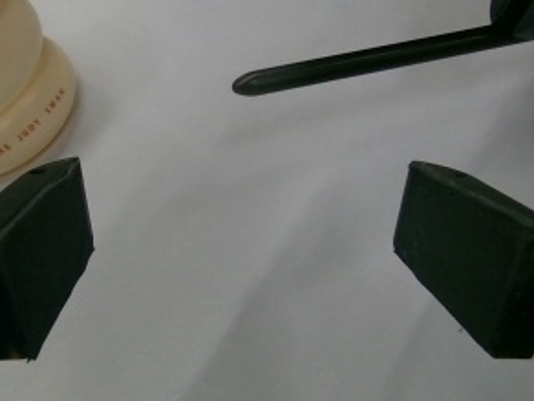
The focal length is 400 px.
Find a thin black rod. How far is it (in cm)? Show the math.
Pixel: (328, 68)
Edges: (233, 88), (505, 33)
Size in pixels = √((505 − 233)² + (88 − 33)²) = 278 px
True size ≈ 8.9 cm
Depth = focal length × true size / size in pixels = 400 × 8.9 / 278 = 12.8 cm
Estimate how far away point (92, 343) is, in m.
0.16
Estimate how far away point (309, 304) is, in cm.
14.9
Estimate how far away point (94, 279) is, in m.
0.18
